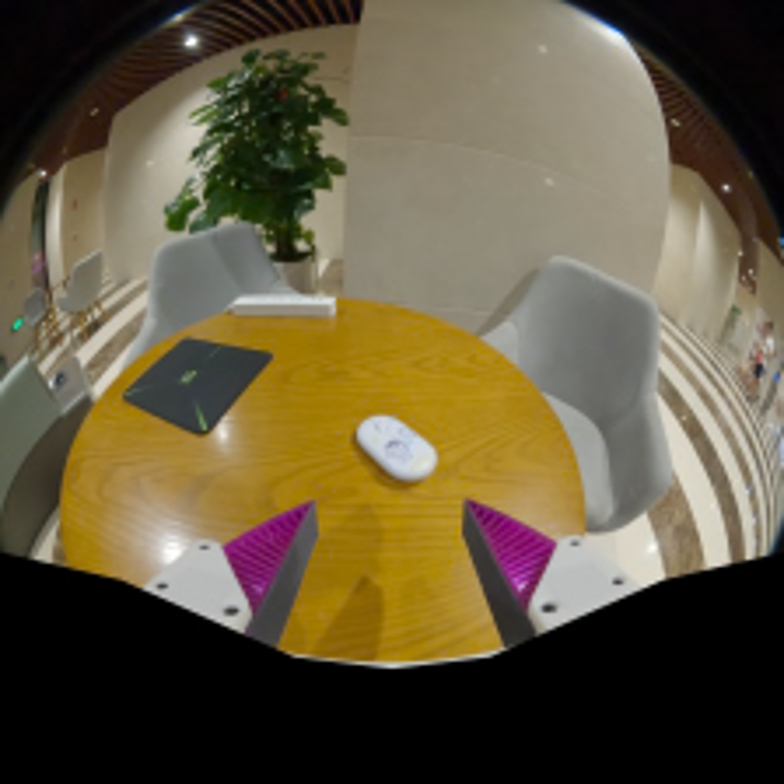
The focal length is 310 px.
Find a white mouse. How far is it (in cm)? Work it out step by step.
Pixel: (397, 446)
Edge pixels: (378, 465), (412, 430)
Size in pixels = sqrt((412 - 378)^2 + (465 - 430)^2) = 49 px
Actual size: about 5.7 cm
Depth = focal length * actual size / size in pixels = 310 * 5.7 / 49 = 36.1 cm
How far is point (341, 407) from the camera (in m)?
0.413
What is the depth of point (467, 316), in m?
1.150
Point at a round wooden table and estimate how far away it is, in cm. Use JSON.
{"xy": [211, 474], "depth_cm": 30.7}
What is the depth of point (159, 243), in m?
3.101
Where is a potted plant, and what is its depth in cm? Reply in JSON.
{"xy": [264, 159], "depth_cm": 102.1}
